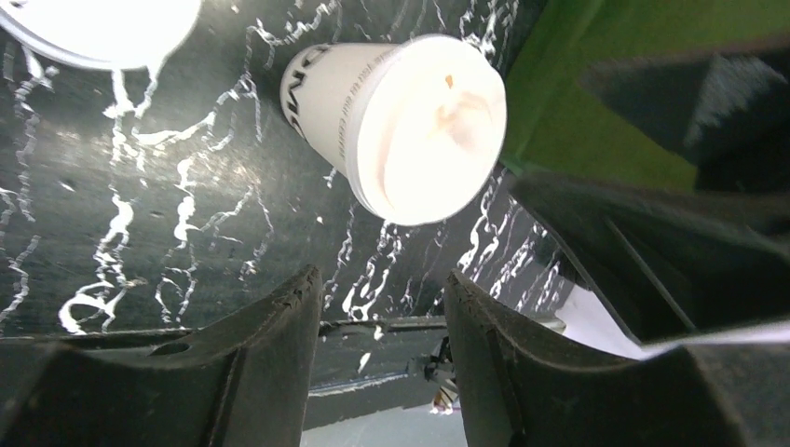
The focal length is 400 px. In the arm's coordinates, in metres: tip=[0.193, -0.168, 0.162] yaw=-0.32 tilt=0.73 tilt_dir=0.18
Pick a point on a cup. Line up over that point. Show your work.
Cup: pixel (396, 109)
Where the gripper would land: (236, 156)
Error right in the image: about 0.035 m
Error up in the image: about 0.048 m
Image right, in the arm's axes = (cos(yaw), sin(yaw)) = (cos(-0.32), sin(-0.32)) = (0.949, -0.315)
Image up, in the arm's axes = (-sin(yaw), cos(yaw)) = (0.315, 0.949)
Move = error right * image right + error up * image up = 0.035 * (0.949, -0.315) + 0.048 * (0.315, 0.949) = (0.048, 0.035) m
Target = tip + move = (0.193, -0.168) + (0.048, 0.035) = (0.241, -0.133) m
Length of the move = sqrt(0.048^2 + 0.035^2) = 0.059 m
Lined up already (within 0.02 m)? 0.059 >= 0.02, so no
